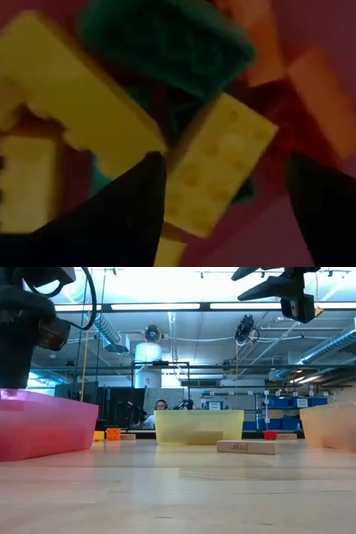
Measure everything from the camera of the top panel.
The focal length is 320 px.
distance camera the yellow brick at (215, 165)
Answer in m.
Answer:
Roughly 0.142 m.
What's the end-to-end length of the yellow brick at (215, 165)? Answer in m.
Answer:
About 0.063 m, I think.
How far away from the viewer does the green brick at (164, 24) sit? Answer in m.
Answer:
I'd estimate 0.108 m.
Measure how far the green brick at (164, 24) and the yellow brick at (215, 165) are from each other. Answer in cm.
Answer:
The distance is about 6.7 cm.
